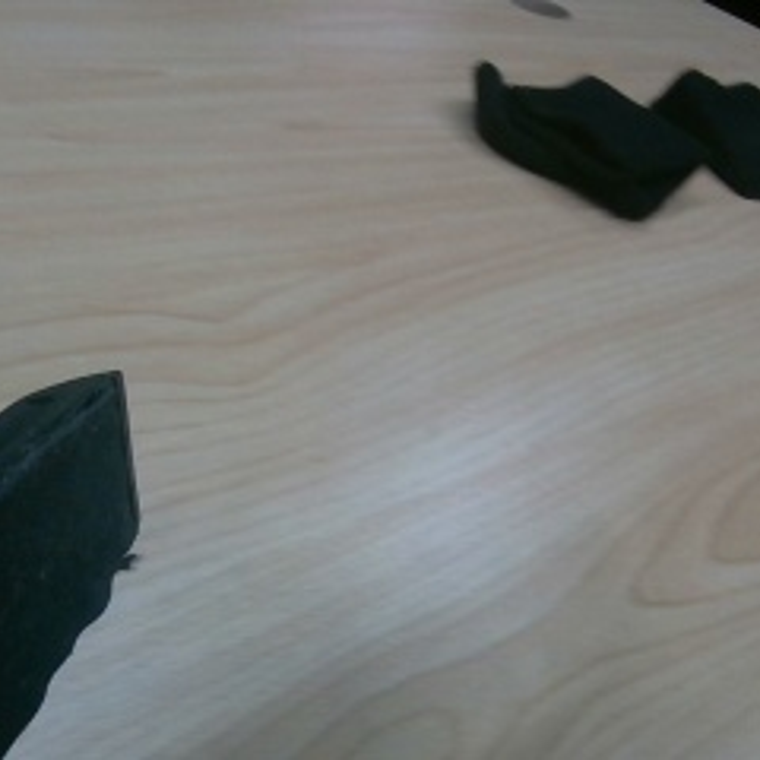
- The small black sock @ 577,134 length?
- approx. 10.0 cm
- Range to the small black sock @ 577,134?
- approx. 28.5 cm
